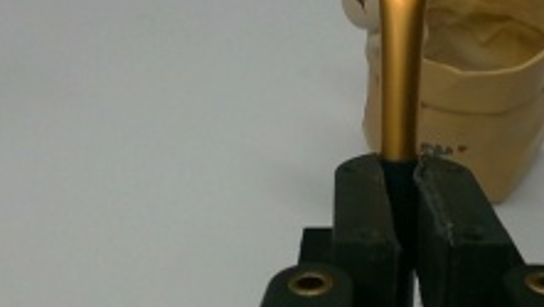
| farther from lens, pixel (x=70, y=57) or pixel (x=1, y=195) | pixel (x=70, y=57) |
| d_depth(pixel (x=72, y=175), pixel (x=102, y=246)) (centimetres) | 4.2 |
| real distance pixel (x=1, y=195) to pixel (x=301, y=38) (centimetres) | 19.5 |
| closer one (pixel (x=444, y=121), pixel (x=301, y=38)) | pixel (x=444, y=121) |
